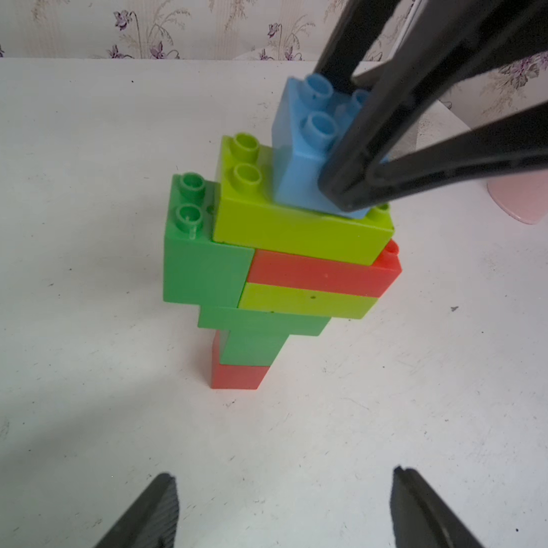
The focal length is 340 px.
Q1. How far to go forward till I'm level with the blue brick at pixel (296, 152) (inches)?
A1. Approximately 1.1 inches.

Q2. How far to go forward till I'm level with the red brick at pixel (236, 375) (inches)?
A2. Approximately 4.2 inches.

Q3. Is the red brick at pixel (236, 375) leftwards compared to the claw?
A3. Yes.

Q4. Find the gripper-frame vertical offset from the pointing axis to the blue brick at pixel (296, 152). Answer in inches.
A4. Up: 3.2 inches.

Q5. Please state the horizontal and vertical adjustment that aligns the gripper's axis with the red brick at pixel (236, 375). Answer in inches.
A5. Left: 1.3 inches, down: 2.0 inches.

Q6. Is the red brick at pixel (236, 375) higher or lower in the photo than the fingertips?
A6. Higher.

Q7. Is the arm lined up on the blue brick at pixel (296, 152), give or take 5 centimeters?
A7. No.

